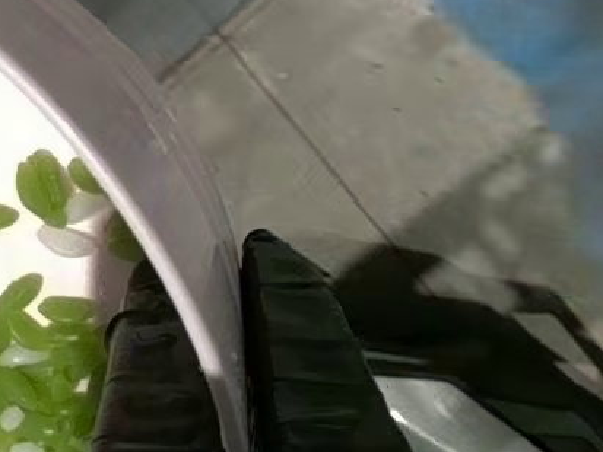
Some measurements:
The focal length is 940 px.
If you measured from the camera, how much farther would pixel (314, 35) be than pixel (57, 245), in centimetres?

6.7 cm

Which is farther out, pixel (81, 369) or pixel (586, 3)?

Pixel (586, 3)

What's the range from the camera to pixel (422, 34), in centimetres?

20.2 cm

